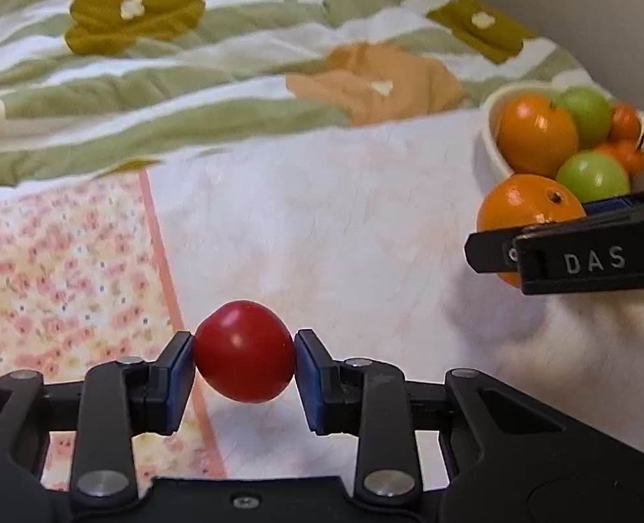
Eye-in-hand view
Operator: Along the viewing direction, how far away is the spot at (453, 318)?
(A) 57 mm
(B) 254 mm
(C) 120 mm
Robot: B
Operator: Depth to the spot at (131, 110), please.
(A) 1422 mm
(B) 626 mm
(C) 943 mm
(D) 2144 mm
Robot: B
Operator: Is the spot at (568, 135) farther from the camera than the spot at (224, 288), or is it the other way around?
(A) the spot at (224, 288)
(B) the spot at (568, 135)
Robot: B
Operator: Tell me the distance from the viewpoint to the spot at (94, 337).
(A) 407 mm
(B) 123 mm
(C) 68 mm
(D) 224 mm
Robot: D
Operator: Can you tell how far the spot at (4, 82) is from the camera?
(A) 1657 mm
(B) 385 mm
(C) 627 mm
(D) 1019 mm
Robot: C
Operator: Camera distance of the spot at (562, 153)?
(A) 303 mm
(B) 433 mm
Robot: A
